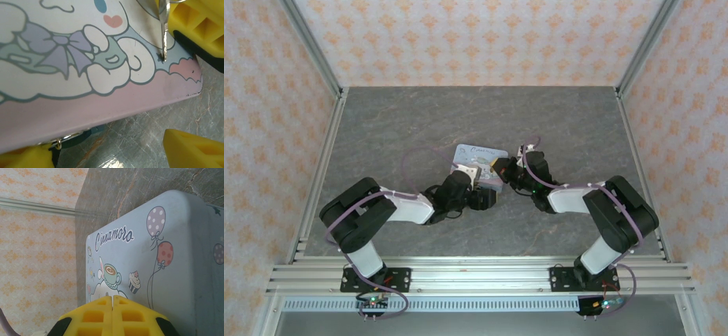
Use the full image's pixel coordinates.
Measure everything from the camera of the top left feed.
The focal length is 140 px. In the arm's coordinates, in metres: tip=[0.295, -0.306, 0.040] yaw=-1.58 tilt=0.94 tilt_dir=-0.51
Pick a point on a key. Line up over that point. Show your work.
Key: pixel (163, 35)
Spot straight below the gripper: (94, 134)
Offset right in the image ≈ -0.003 m
Offset up in the image ≈ 0.045 m
Image right, in the arm's axes = (cos(yaw), sin(yaw)) = (cos(-1.58), sin(-1.58)) = (-0.009, -1.000)
Image up, in the arm's axes = (-sin(yaw), cos(yaw)) = (1.000, -0.009)
Move = offset right × image right + offset up × image up = -0.003 × (-0.009, -1.000) + 0.045 × (1.000, -0.009) = (0.045, 0.003) m
Goal = tip + move = (0.295, -0.306) + (0.045, 0.003) = (0.340, -0.303) m
Distance to move = √(0.045² + 0.003²) = 0.045 m
Already lined up (within 0.02 m)? 0.045 ≥ 0.02, so no
